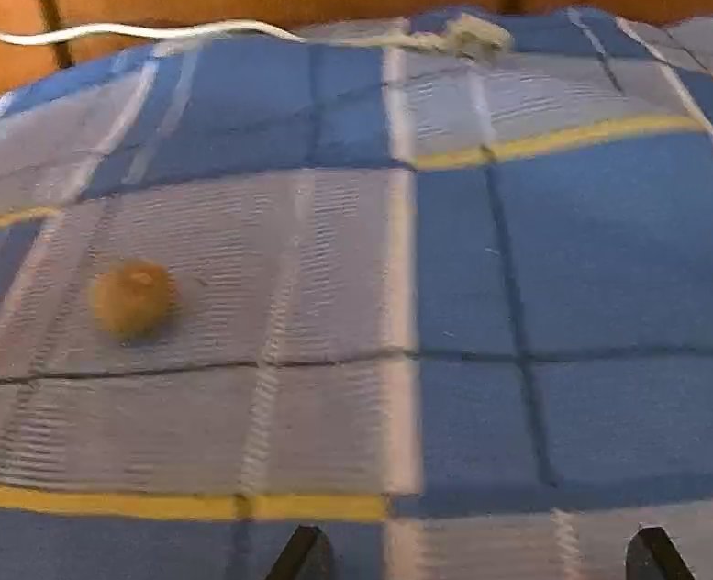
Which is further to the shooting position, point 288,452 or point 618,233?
point 618,233

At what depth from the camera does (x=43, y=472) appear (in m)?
0.152

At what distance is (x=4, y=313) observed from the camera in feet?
0.699

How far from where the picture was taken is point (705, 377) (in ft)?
0.475

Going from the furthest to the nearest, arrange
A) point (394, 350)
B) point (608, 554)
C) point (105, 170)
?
point (105, 170), point (394, 350), point (608, 554)

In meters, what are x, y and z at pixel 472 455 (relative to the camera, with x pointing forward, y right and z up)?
(0.138, 0.029, -0.042)

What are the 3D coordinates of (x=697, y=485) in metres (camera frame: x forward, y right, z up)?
(0.120, 0.087, -0.049)

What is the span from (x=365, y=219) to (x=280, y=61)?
0.140 metres

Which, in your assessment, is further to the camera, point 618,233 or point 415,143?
point 415,143

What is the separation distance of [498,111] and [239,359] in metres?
0.152

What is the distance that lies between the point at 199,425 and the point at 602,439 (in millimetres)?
113

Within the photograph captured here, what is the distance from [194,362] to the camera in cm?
17.5

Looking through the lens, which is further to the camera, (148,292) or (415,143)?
(415,143)

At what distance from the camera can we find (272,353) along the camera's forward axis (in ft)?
0.567

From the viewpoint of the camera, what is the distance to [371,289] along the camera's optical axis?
0.187 meters

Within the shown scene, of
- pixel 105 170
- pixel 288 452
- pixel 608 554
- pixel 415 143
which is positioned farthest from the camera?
pixel 105 170

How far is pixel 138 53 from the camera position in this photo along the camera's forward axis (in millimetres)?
382

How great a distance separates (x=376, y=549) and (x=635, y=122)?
19.0 cm

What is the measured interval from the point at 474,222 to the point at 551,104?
71 millimetres

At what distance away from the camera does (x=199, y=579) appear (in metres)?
0.122

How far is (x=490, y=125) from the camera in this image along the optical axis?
0.236 metres

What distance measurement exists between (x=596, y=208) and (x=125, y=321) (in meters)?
0.175

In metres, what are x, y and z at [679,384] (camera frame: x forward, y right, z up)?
(0.144, 0.094, -0.026)
